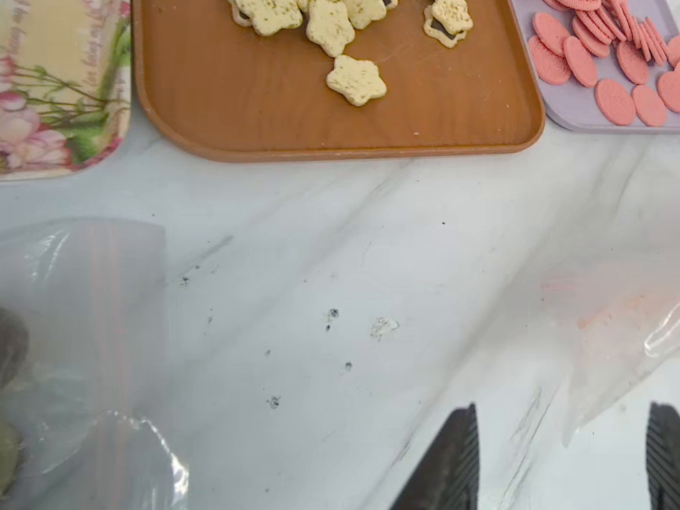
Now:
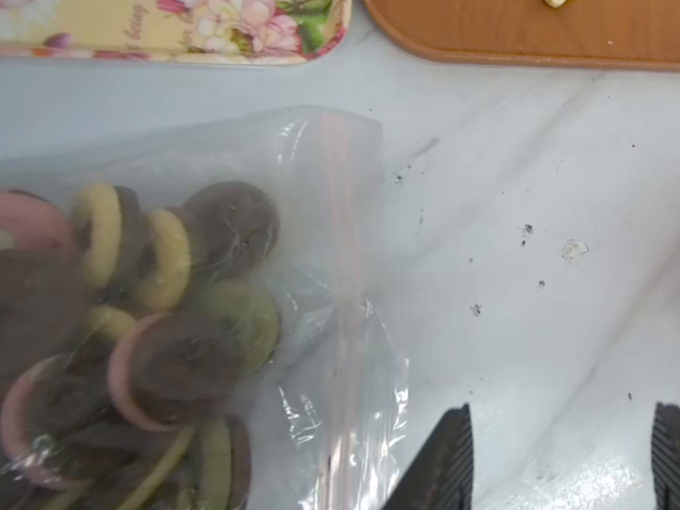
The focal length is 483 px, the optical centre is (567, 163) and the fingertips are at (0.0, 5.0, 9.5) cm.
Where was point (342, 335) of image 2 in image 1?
[103, 452]
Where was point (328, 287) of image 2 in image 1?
[85, 400]
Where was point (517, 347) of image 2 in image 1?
[321, 434]
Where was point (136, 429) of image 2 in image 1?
out of view
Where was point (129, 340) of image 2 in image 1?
out of view
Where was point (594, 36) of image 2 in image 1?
[400, 128]
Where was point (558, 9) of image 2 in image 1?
[361, 107]
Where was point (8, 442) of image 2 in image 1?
out of view
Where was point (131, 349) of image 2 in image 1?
out of view
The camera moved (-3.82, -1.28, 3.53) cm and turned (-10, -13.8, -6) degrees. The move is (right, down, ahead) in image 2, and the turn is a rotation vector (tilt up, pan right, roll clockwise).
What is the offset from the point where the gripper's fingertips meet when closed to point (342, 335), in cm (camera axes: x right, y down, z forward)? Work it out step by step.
In image 1: (103, 452)
Lens distortion: small
Without the rotation = (103, 452) rotated by (10, 13.8, 6) degrees = (292, 279)
Disparity in y = 279 − 335 = -56 px
Pixels from centre = 279 − 163 = 116 px
Depth = (focal length × move down − pixels from centre × move ahead) / disparity = (483 × (-1.28) − 116 × 3.53) / (-56) = (-618.24 − 409.48) / (-56) = -1027.72 / (-56) = 18.4 cm
Right of the camera ≈ -8.6 cm
Down from the camera ≈ 6.2 cm
Offset = (right, down, depth) − fingertips = (-8.6, 6.2, 18.4) − (0.0, 5.0, 9.5) = (-8.6, 1.2, 8.9) cm
Between the fingers? no
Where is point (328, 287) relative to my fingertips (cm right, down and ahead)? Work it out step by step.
In image 1: (85, 400)
Lens distortion: small, but non-square pixels can throw off triangulation
Depth ≈ 17.8 cm
Right of the camera ≈ -8.8 cm
Down from the camera ≈ 4.3 cm
Offset = (right, down, depth) − fingertips = (-8.8, 4.3, 17.8) − (0.0, 5.0, 9.5) = (-8.8, -0.7, 8.3) cm
Between the fingers? no
